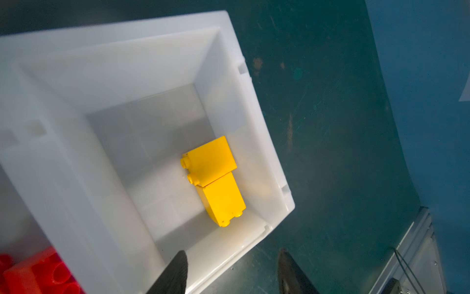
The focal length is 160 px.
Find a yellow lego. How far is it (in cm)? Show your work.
Location: (221, 196)
Edges: (214, 181), (230, 219)
Span in the image = √((230 − 214)² + (219 − 181)²) = 41 px
Real span ≈ 3.7 cm
Distance from the camera = focal length × real span ÷ span in the image = 160 × 3.7 ÷ 41 = 14.4 cm
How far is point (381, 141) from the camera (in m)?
0.325
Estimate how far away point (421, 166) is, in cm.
35.4
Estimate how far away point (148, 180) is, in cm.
15.4
